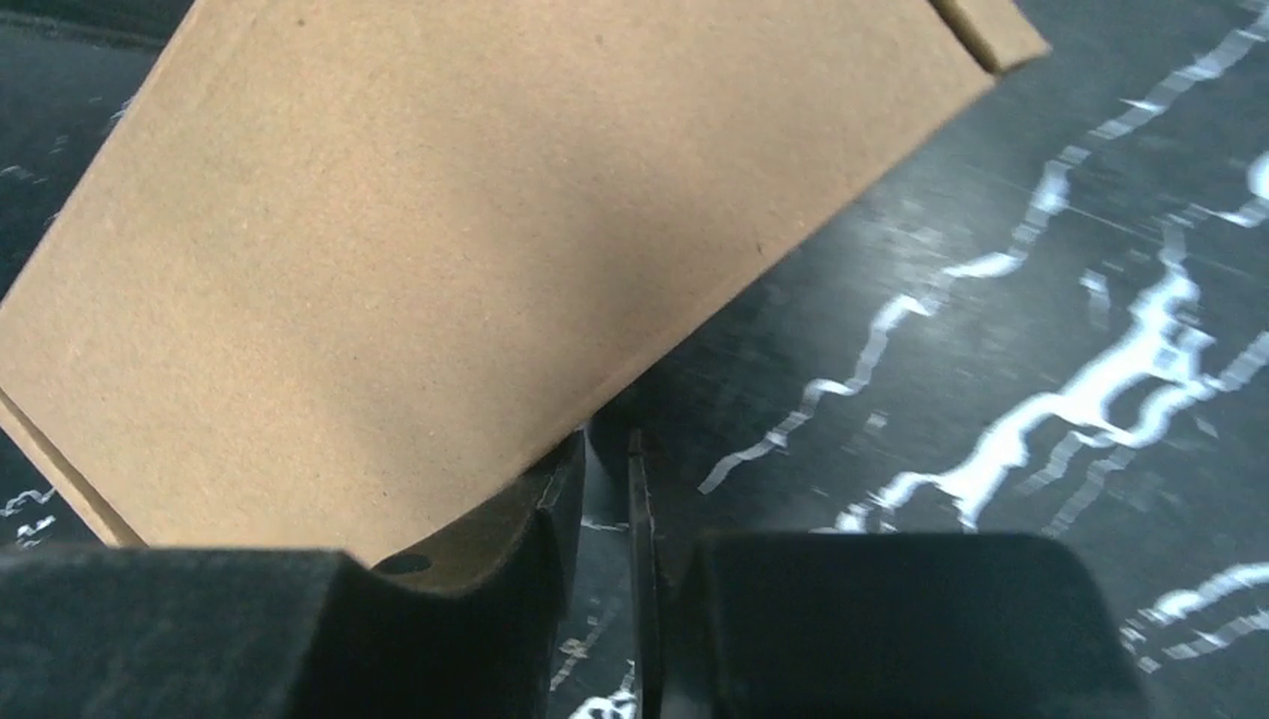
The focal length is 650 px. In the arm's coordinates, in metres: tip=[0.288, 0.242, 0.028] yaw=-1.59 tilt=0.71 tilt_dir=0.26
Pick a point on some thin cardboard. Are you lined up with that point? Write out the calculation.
Thin cardboard: pixel (425, 202)
Where the gripper would land if lowered straight down: (614, 428)
Error right in the picture ≈ -0.020 m
Error up in the picture ≈ 0.053 m
Picture right, in the arm's axes = (cos(yaw), sin(yaw)) = (cos(-1.59), sin(-1.59)) = (-0.019, -1.000)
Picture up, in the arm's axes = (-sin(yaw), cos(yaw)) = (1.000, -0.019)
Move = error right * picture right + error up * picture up = -0.020 * (-0.019, -1.000) + 0.053 * (1.000, -0.019) = (0.053, 0.019) m
New position = tip + move = (0.288, 0.242) + (0.053, 0.019) = (0.341, 0.261) m
Distance to move = sqrt(0.053^2 + 0.019^2) = 0.056 m
Lined up (within 0.02 m)? 0.056 >= 0.02, so no
